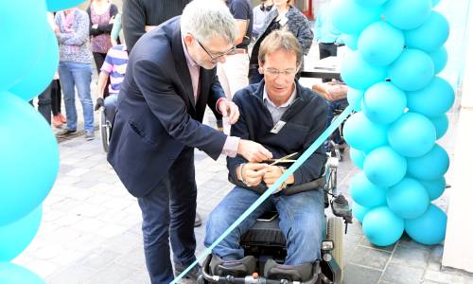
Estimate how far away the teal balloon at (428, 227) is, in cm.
295.1
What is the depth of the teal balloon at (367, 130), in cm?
280.5
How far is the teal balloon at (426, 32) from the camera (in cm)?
254.9
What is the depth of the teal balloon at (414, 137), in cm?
265.8
